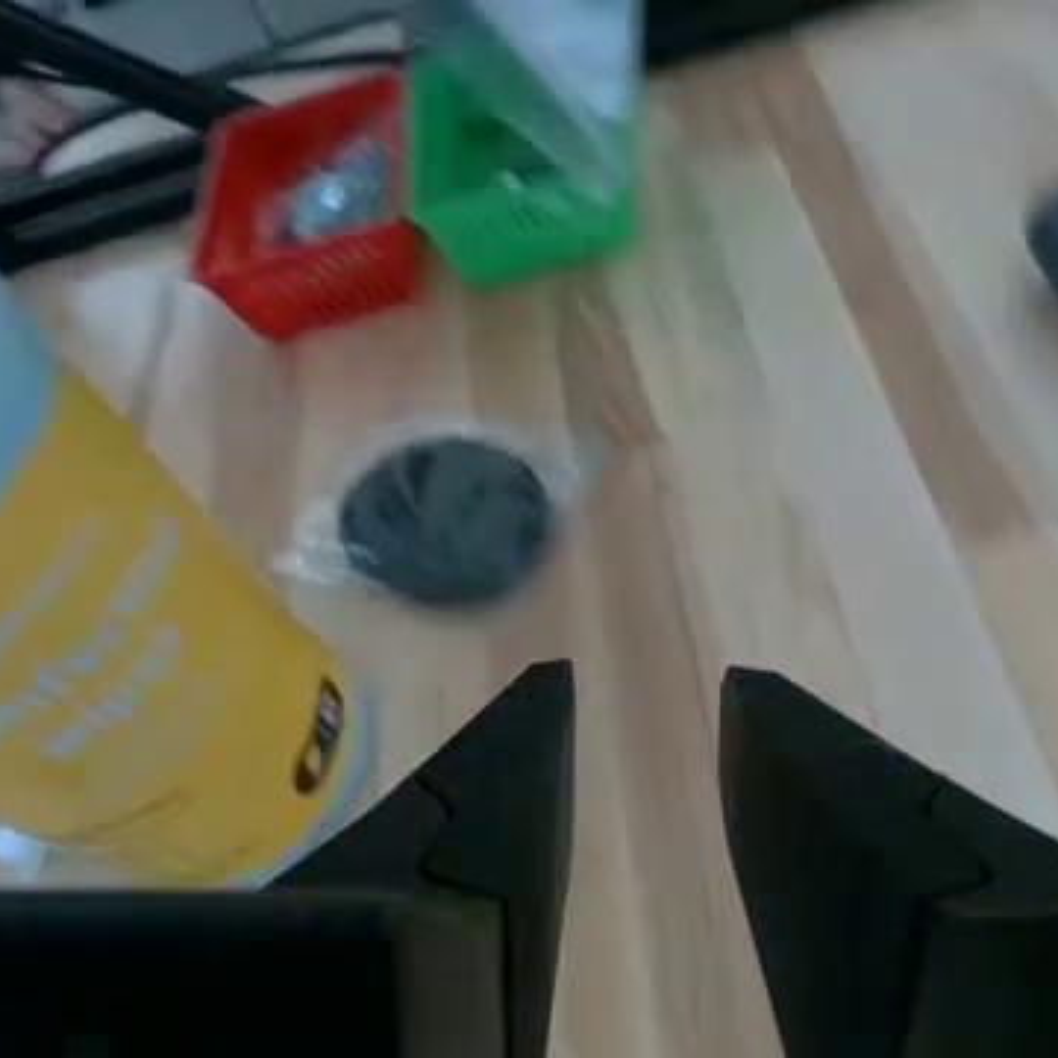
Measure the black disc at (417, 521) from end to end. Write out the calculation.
Physical size ≈ 9.2 cm
Opposite edges: (342, 521), (551, 521)
Size in the image = 551 - 342 = 209 px
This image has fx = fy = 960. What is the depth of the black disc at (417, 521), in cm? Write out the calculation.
Distance from the camera = focal length · physical size / size in the image = 960 · 9.2 / 209 = 42.3 cm
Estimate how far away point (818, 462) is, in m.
0.379
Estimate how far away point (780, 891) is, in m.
0.085
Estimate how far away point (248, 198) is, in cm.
55.2
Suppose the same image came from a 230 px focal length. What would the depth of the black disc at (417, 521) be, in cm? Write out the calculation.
Distance from the camera = focal length · physical size / size in the image = 230 · 9.2 / 209 = 10.1 cm
